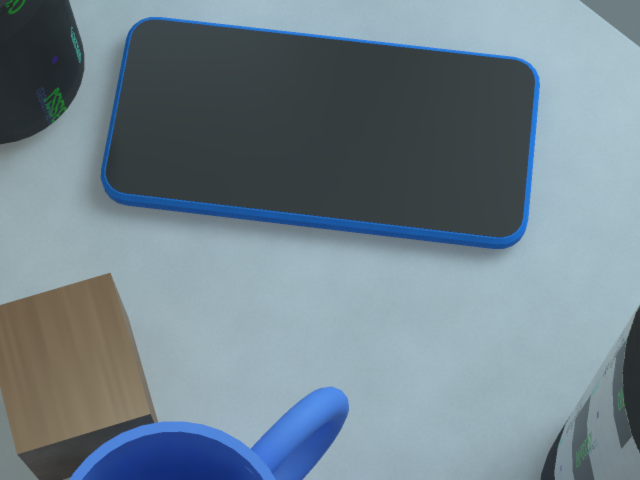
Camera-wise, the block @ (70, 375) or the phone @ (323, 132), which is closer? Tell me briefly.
The block, by the look of it.
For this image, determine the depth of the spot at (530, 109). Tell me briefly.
Roughly 22 inches.
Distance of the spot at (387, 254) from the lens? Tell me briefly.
21 inches from the camera.
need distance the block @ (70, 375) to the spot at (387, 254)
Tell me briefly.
Around 5 inches, point to point.
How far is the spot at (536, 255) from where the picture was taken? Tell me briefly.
21 inches from the camera.
